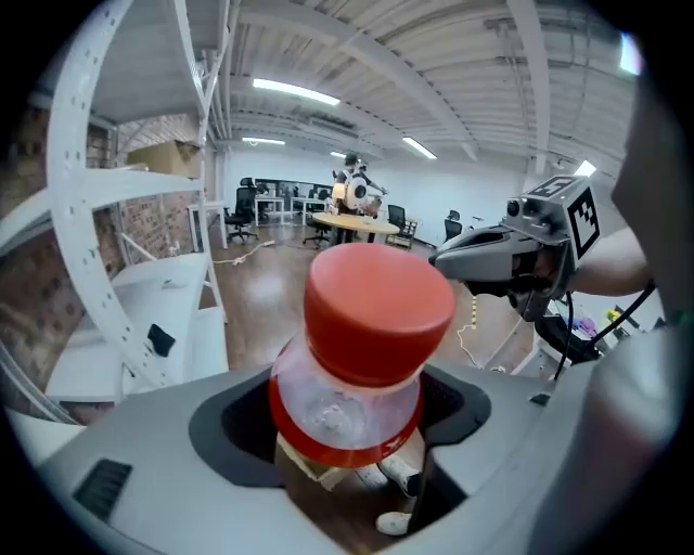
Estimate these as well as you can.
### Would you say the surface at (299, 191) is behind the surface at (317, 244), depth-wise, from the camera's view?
Yep

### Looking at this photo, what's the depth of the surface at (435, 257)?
Approx. 0.16 m

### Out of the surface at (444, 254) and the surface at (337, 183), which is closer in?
The surface at (444, 254)

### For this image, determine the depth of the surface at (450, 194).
Approx. 3.73 m

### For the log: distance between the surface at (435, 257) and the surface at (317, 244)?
Approx. 3.11 m

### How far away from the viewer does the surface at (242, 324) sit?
Approx. 1.14 m

